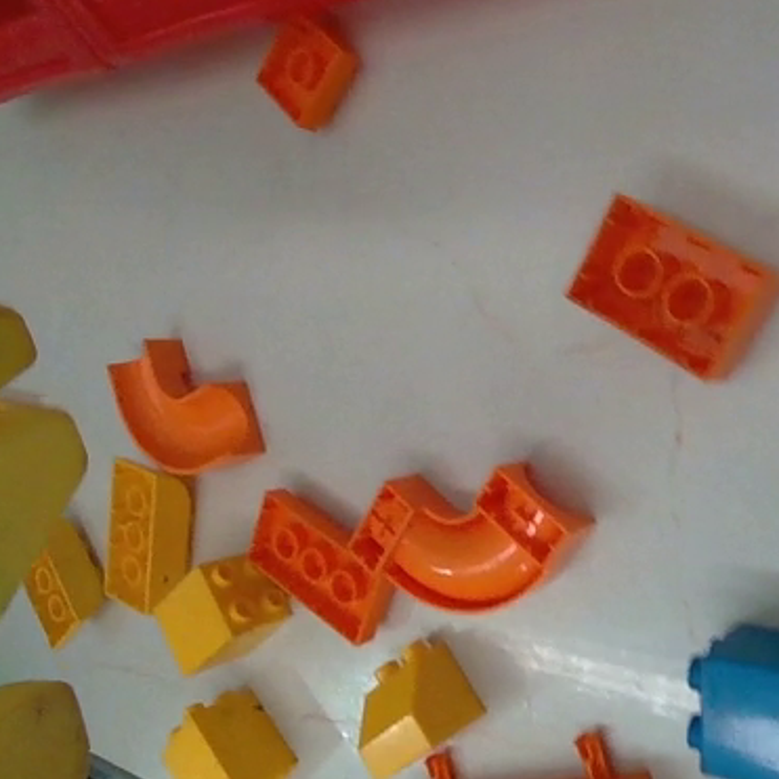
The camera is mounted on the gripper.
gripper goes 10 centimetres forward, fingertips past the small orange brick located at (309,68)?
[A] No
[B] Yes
[A] No
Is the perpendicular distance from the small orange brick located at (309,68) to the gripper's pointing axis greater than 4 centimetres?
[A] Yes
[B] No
[A] Yes
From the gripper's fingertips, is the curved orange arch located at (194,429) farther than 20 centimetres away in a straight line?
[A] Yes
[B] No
[A] Yes
